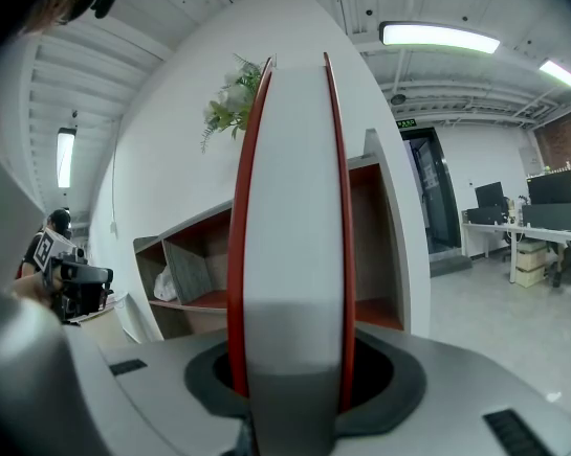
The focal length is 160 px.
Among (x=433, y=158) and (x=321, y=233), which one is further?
(x=433, y=158)

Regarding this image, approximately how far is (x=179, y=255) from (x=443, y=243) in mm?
3860

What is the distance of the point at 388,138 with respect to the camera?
0.294m

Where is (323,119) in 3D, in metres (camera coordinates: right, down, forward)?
(0.020, -0.061, 0.078)

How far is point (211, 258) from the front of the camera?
0.517 metres

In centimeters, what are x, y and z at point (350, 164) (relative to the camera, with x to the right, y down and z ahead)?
(9.2, -9.3, 21.0)

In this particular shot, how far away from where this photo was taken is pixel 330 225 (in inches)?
2.53

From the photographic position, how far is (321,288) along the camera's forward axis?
2.31 inches

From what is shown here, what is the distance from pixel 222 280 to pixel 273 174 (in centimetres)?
52.0

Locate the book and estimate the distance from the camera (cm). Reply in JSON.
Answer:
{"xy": [292, 179], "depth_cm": 6.9}

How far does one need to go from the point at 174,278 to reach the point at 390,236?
21.83 inches

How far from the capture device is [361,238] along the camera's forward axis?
32.6cm

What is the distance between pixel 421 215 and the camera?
274 millimetres

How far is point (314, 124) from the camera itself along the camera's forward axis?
7.7 cm

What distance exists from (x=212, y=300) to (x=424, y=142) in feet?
13.385

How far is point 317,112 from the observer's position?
0.262 ft

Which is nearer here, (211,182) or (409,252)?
(409,252)

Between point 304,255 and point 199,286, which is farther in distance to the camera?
point 199,286
